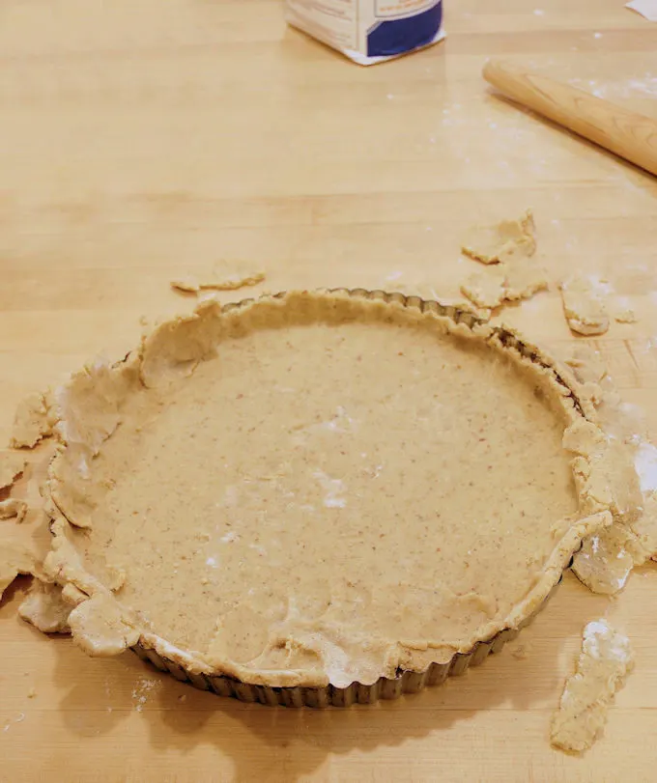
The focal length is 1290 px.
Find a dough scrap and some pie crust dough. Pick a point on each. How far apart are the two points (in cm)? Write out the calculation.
Dough scrap: pixel (591, 687), depth ≈ 58.1 cm
Pie crust dough: pixel (319, 488), depth ≈ 62.6 cm
Gap across the image ≈ 15.1 cm
Depth gap = 62.6 - 58.1 = 4.5 cm
Distance = √(gap across the image² + depth gap²) = √(15.1² + 4.5²) = 15.8 cm
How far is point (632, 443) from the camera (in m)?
0.67
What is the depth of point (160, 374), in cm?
66.3
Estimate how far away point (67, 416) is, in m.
0.61
